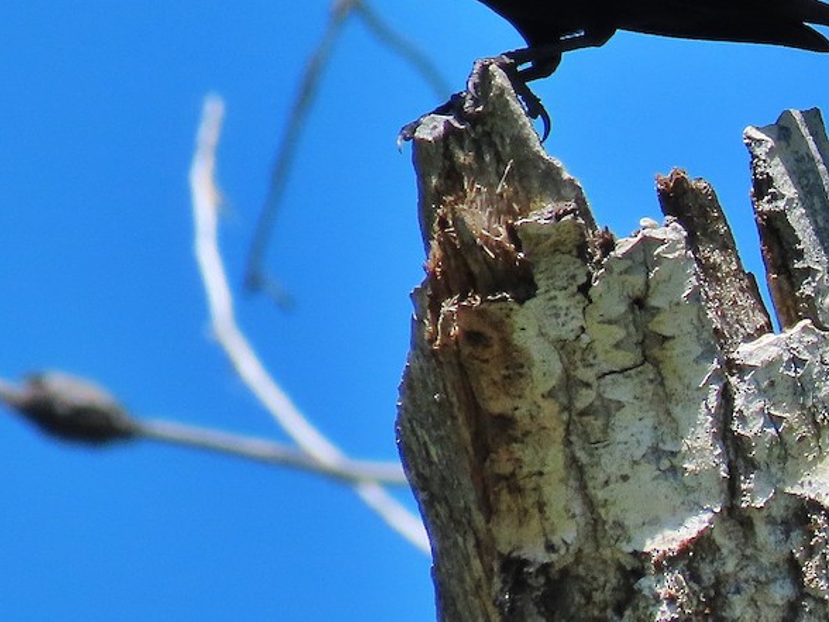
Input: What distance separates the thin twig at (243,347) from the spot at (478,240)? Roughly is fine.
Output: 7 centimetres
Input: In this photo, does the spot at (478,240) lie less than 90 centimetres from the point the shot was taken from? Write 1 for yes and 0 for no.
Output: 1
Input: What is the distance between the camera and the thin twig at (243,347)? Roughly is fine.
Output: Depth: 69 centimetres.
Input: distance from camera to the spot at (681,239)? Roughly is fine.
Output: About 65 centimetres from the camera.
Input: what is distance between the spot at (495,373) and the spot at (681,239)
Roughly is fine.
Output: That's roughly 5 centimetres.
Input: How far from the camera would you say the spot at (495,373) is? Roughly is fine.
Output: Somewhere near 65 centimetres.
